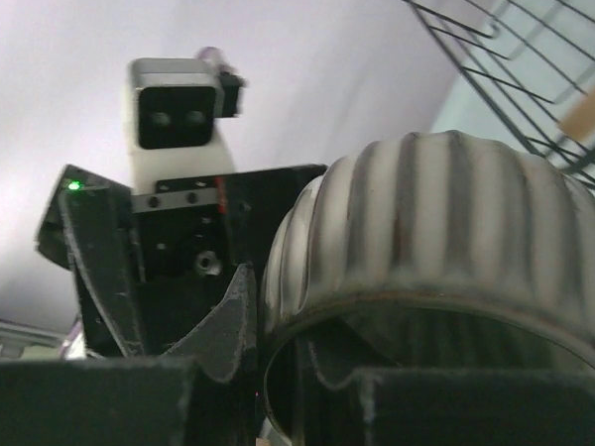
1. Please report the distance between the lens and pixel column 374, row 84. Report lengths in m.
Approximately 0.745 meters.
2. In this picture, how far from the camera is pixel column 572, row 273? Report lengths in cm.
It's 8.0 centimeters away.
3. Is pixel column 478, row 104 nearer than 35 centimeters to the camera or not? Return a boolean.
False
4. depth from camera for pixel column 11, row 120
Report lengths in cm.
Roughly 62.1 centimeters from the viewpoint.
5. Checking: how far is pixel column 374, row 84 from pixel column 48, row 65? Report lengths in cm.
Just about 51.3 centimeters.
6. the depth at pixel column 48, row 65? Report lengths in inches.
Looks like 23.8 inches.
